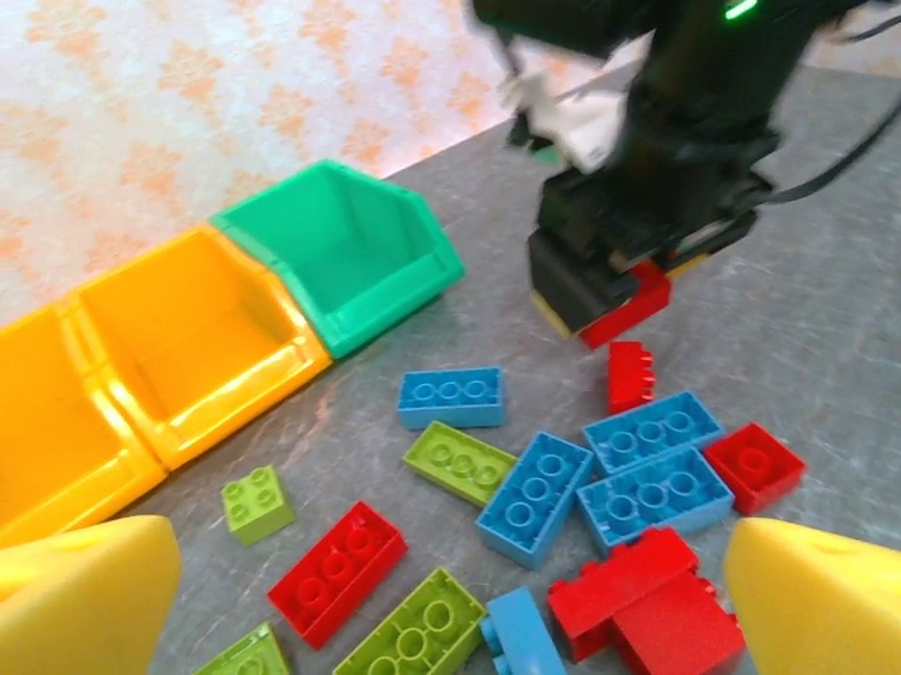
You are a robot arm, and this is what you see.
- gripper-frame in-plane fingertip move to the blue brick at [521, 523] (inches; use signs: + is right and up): (1.4, -5.2)
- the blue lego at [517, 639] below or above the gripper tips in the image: below
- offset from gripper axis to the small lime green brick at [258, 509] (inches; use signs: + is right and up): (-4.2, -5.8)
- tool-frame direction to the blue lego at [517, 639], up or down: down
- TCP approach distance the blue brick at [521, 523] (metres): 0.141
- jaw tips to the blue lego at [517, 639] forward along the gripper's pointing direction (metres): 0.077
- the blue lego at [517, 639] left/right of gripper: right
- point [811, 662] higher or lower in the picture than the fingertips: lower
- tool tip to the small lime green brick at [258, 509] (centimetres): 24.5
